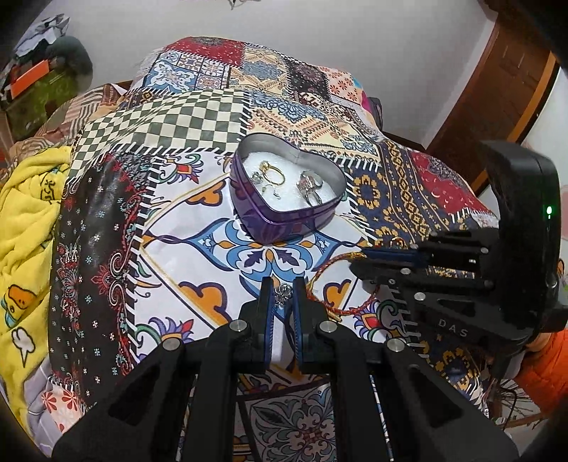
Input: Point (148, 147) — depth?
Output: About 17.6cm
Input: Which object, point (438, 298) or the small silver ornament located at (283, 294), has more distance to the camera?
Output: The small silver ornament located at (283, 294)
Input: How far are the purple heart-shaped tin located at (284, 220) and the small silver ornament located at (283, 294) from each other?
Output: About 4.7cm
